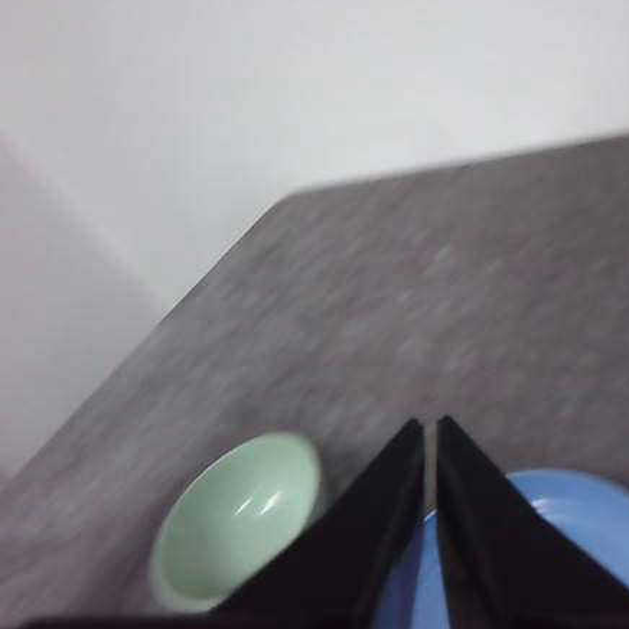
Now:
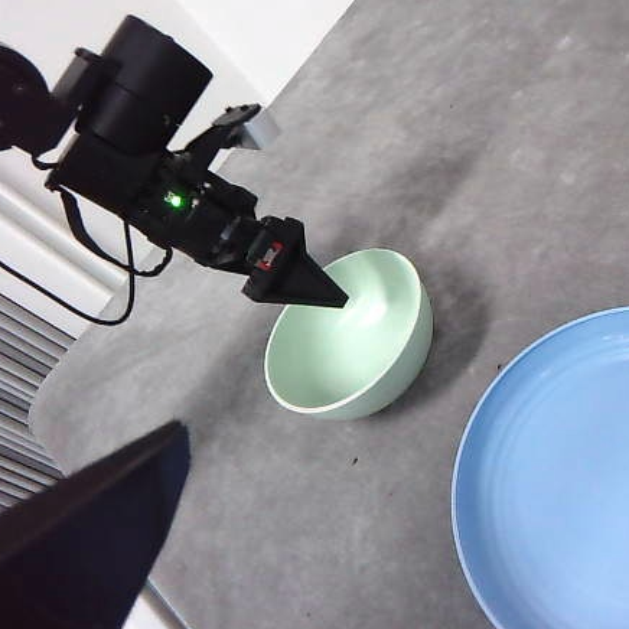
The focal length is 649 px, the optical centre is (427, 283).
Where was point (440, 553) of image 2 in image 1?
out of view
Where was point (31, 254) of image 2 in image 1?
out of view
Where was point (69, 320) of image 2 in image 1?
out of view
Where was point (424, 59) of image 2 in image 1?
[320, 268]
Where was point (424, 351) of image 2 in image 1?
hidden
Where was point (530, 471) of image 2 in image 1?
out of view
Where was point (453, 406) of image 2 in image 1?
hidden
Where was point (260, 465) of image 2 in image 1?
out of view
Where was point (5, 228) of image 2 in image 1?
out of view
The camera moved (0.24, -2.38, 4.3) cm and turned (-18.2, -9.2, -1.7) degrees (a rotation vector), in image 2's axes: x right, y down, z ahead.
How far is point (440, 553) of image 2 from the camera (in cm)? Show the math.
Match in image 1: out of view, so can't triangulate
Estimated depth ≈ 38.3 cm
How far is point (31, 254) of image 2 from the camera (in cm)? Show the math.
Match in image 1: out of view, so can't triangulate
Estimated depth ≈ 131.1 cm
